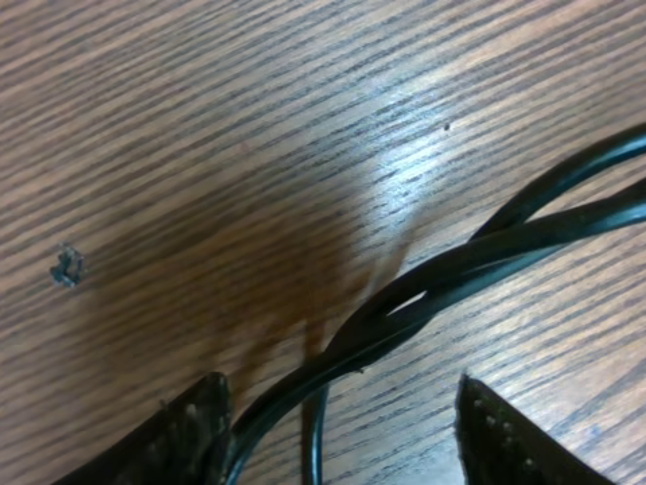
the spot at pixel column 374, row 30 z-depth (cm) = 11.8
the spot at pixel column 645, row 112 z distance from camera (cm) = 11.9
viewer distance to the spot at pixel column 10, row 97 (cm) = 12.0
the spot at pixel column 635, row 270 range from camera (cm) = 12.2
